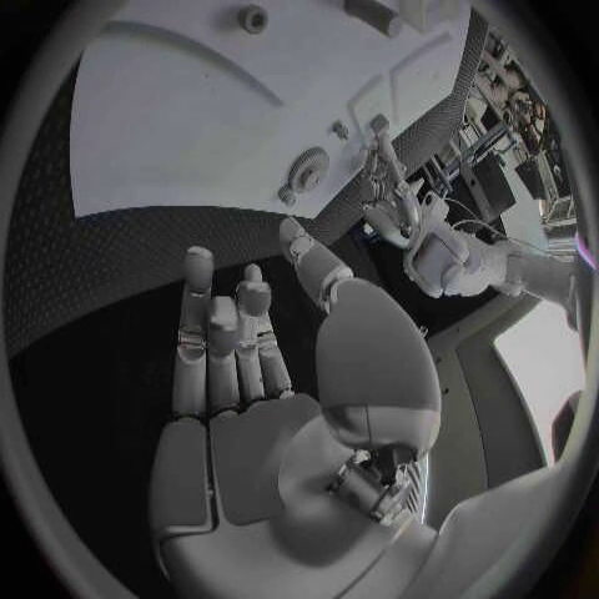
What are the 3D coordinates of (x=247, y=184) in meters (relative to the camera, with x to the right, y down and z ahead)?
(-0.052, -0.102, 0.166)

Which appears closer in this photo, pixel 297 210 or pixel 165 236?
pixel 165 236

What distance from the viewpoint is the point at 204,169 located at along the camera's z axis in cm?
11.7

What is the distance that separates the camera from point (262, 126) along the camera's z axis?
11.5 centimetres

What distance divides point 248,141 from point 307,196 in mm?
160

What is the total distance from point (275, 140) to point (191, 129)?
3.17 inches

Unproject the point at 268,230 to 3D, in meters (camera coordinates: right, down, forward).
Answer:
(-0.047, -0.099, 0.289)

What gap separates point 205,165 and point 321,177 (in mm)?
151

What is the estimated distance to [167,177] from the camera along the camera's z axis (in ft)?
0.32

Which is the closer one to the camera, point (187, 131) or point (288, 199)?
point (187, 131)

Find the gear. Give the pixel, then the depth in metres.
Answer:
[306, 166], 0.179 metres

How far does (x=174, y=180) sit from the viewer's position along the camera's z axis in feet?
0.34

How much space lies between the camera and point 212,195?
0.484 ft

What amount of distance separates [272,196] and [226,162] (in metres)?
0.09

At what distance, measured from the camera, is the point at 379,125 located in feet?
0.52

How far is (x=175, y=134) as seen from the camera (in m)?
0.08

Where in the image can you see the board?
[189,112]

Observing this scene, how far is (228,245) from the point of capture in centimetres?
24.6

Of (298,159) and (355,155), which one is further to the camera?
(355,155)
